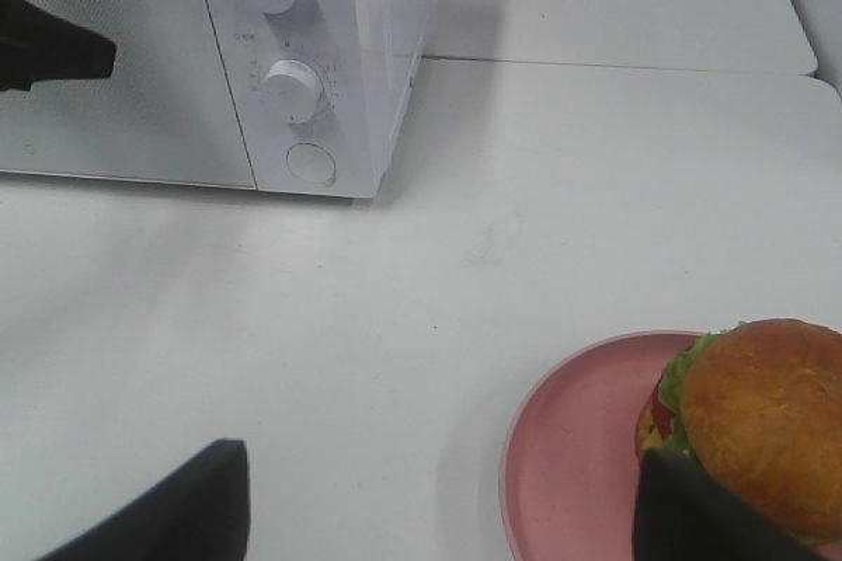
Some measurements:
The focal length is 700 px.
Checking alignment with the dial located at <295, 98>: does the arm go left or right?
left
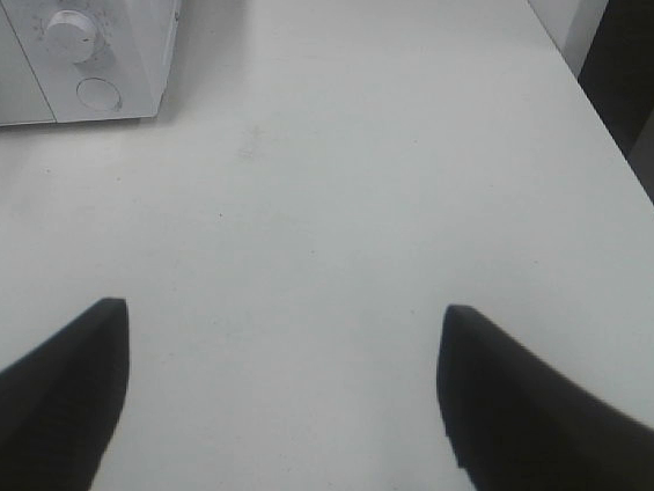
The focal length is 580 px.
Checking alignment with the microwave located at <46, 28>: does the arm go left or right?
left
